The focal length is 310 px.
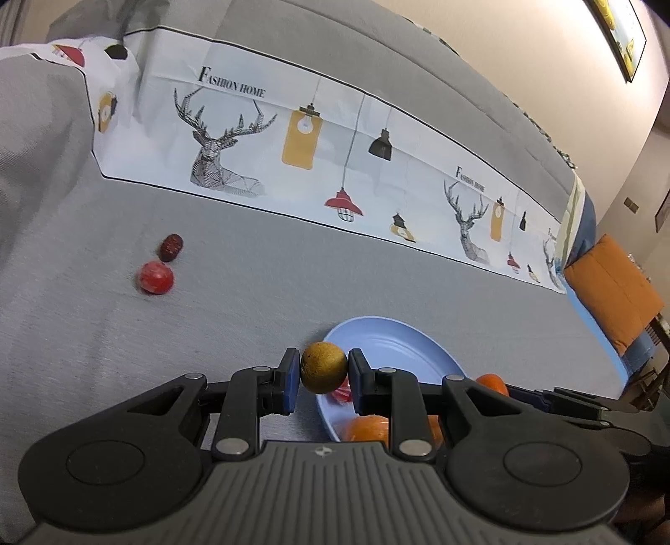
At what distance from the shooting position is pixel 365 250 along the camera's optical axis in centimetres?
50.8

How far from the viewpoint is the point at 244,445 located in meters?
0.06

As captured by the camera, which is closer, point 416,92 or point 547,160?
point 416,92

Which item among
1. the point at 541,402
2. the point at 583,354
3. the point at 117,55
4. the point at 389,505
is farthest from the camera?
the point at 583,354

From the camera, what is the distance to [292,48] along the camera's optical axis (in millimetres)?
464

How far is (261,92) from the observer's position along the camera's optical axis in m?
0.48

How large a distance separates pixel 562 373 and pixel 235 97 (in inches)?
33.98

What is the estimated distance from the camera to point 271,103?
500 mm

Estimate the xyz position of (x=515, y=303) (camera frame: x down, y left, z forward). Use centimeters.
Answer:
(5.6, -45.5, 65.3)

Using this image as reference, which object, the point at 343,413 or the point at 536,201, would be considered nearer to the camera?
the point at 343,413

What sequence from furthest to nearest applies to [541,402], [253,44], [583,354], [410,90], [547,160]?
[547,160] → [583,354] → [410,90] → [253,44] → [541,402]

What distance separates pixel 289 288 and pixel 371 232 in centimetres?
26.4

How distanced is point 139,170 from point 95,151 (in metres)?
0.08

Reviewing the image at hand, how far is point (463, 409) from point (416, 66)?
0.73 m

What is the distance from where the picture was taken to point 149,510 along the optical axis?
0.04 m

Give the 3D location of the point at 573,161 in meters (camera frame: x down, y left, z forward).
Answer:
(-0.563, -1.164, 1.044)

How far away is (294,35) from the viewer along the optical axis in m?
0.45

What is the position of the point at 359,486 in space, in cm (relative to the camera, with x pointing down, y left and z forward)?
(3.9, -0.6, 4.9)

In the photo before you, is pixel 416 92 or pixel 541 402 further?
pixel 416 92

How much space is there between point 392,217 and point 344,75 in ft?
1.03

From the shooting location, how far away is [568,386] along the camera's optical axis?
0.48 metres

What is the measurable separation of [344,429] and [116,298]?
22.9 cm

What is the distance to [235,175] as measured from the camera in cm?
48.2
